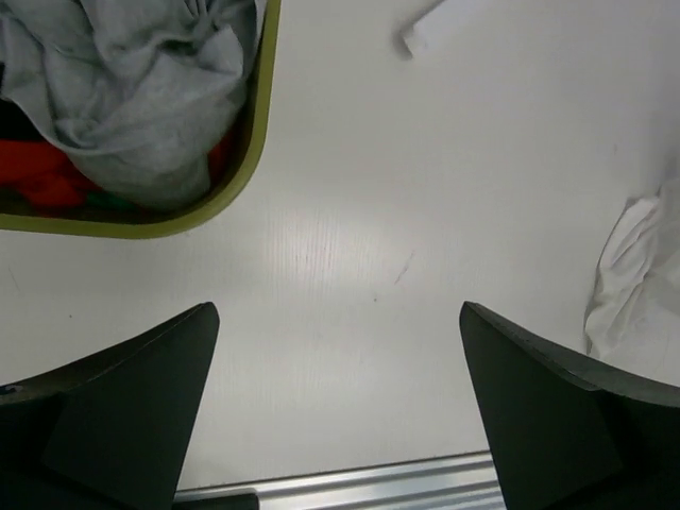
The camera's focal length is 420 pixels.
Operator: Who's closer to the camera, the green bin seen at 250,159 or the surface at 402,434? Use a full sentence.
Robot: Of the two, the green bin seen at 250,159 and the surface at 402,434, the one nearest the camera is the green bin seen at 250,159.
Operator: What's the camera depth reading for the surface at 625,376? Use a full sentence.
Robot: Relative to the camera, the surface at 625,376 sits at a depth of 8.2 centimetres.
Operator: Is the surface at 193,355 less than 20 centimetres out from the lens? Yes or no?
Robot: Yes
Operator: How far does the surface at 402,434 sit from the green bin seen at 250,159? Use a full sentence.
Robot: Measured point to point, the green bin seen at 250,159 and the surface at 402,434 are 38.9 centimetres apart.
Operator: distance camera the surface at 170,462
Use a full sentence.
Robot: The distance from the camera to the surface at 170,462 is 11.0 centimetres.
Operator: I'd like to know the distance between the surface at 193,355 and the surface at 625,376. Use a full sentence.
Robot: The real-world distance between the surface at 193,355 and the surface at 625,376 is approximately 11.1 centimetres.
